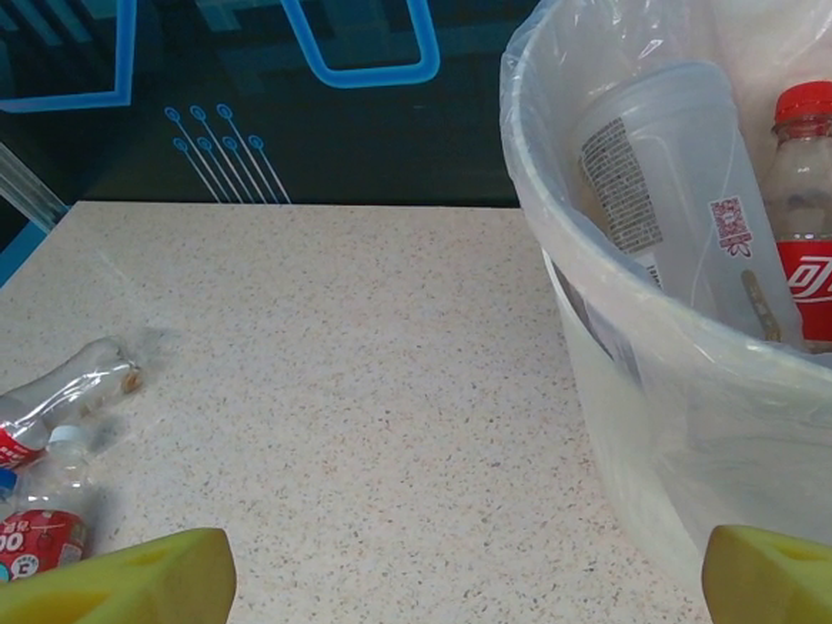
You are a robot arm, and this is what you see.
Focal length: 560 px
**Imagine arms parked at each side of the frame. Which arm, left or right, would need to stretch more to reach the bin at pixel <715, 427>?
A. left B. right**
A.

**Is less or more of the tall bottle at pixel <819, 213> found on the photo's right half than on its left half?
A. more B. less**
A.

